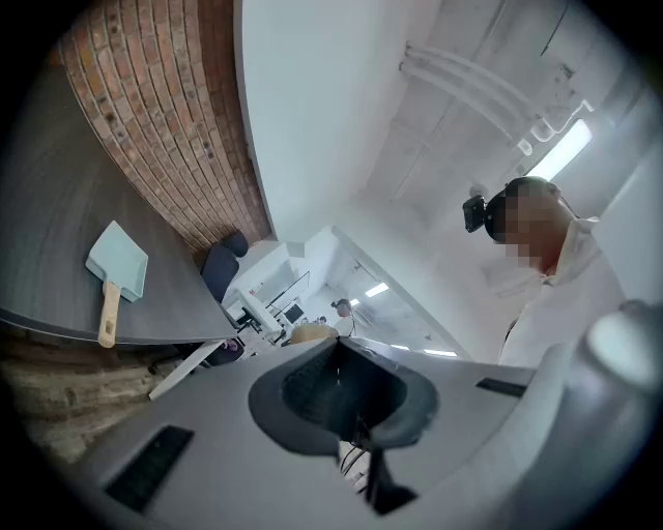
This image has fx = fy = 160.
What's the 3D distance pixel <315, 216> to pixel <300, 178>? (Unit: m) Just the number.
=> 0.753
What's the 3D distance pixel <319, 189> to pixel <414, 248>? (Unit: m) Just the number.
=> 1.727
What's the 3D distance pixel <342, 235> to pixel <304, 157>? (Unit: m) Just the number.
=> 1.247
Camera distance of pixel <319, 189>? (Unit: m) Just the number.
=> 1.561
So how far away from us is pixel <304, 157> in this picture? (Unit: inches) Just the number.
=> 41.1
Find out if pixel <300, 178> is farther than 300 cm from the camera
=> no
